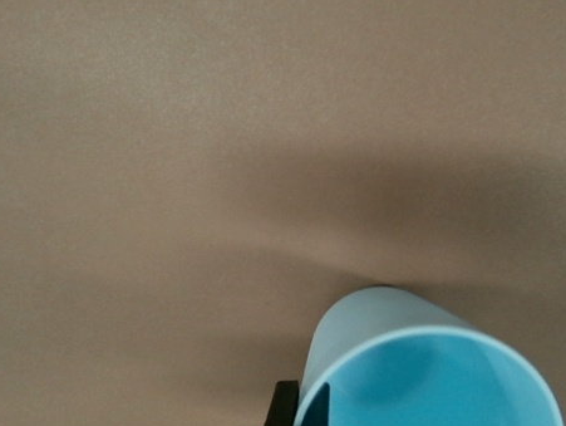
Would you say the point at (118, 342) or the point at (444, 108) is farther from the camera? point at (118, 342)
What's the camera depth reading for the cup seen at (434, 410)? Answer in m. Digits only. 0.189
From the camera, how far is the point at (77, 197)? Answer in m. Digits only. 0.209
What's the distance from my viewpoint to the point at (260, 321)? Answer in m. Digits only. 0.208
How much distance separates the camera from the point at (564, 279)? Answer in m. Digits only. 0.190
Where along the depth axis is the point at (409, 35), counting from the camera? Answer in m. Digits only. 0.184
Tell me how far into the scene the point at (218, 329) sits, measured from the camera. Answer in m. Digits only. 0.210
